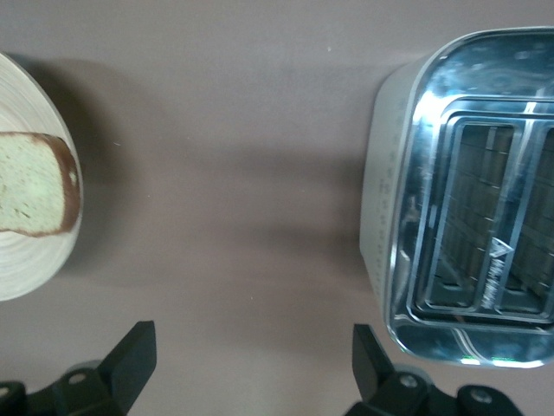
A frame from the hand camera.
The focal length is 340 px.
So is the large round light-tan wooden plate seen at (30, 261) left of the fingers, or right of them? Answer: Left.
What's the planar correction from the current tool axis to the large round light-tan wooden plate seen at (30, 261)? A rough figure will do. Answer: Left: 0.33 meters / down: 0.04 meters.
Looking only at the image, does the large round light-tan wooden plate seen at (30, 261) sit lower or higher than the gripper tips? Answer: Higher.
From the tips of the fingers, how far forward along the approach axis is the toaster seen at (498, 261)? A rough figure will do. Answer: Around 0.08 meters.
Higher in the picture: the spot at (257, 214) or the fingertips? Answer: The spot at (257, 214).
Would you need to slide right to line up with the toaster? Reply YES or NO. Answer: YES.
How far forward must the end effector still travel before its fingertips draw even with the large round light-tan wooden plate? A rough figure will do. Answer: Around 0.29 meters.
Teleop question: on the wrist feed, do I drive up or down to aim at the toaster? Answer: Up.
